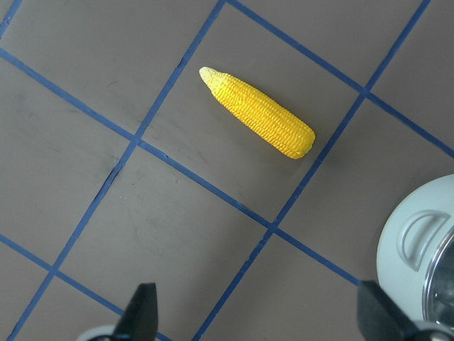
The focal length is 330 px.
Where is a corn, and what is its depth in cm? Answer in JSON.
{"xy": [268, 120], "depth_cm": 43.1}
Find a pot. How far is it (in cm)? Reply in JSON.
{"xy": [415, 251], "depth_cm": 38.0}
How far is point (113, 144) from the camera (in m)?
0.479
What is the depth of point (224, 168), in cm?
48.3
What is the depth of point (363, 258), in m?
0.497
